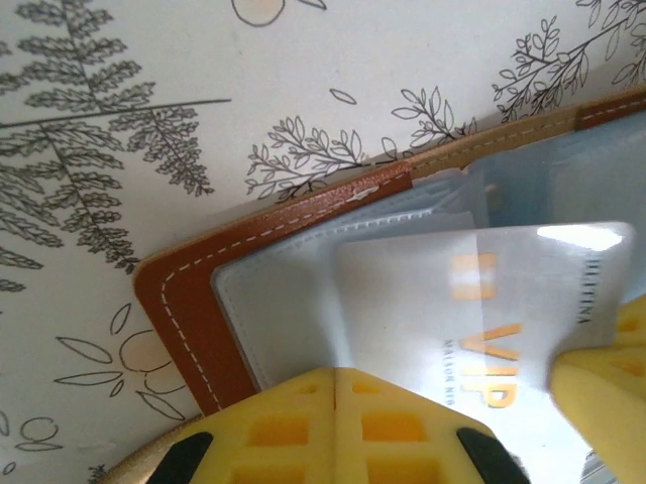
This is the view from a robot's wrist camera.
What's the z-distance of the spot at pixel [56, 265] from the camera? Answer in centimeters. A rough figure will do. 6
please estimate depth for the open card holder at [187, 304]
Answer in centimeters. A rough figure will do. 7
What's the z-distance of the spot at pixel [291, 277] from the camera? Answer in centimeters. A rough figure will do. 8
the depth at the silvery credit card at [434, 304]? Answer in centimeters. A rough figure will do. 9
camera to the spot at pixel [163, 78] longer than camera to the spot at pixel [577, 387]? No.
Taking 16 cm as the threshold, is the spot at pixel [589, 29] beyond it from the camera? No.
